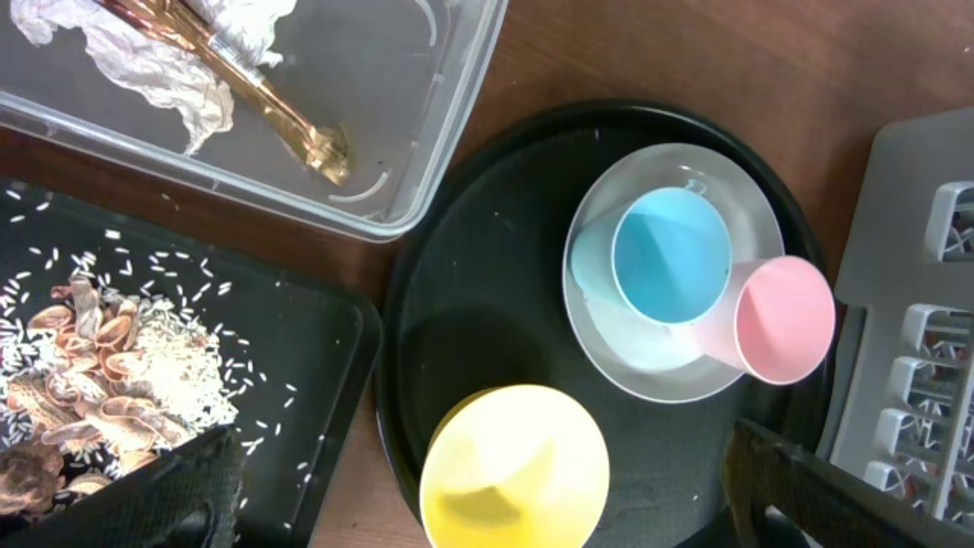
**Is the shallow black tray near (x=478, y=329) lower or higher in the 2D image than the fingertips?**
higher

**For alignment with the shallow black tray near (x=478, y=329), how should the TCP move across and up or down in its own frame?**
left by 1 cm; down by 11 cm

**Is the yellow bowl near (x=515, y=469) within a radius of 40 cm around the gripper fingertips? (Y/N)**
Y

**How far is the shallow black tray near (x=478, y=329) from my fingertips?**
24 cm

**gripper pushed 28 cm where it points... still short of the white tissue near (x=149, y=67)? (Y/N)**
N

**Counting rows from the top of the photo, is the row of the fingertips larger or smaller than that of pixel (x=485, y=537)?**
smaller

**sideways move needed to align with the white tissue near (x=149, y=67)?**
left by 19 cm

